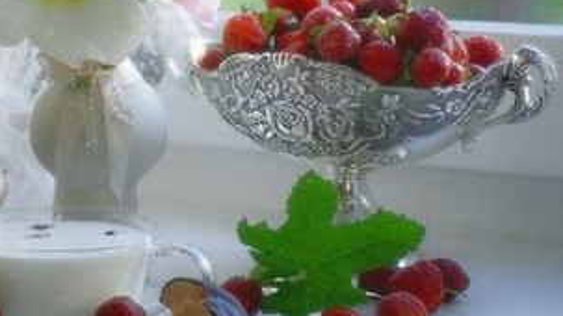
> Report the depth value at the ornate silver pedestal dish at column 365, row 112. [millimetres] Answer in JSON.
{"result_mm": 1200}
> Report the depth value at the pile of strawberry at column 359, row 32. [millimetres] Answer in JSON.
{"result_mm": 1211}
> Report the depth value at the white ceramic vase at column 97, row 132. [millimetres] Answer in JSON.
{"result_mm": 1206}
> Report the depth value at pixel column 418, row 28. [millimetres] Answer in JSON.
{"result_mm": 1198}
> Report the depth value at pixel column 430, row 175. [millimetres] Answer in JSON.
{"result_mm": 1419}
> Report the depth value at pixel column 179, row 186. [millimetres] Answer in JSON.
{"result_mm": 1496}
